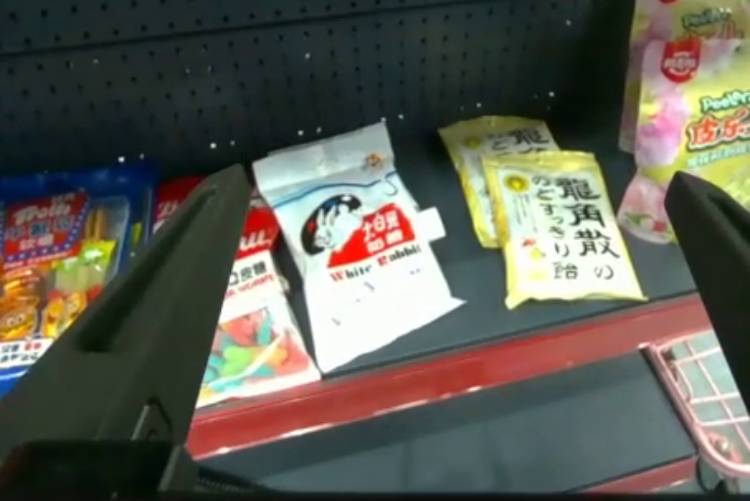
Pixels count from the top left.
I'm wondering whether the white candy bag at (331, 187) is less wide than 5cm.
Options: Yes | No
No
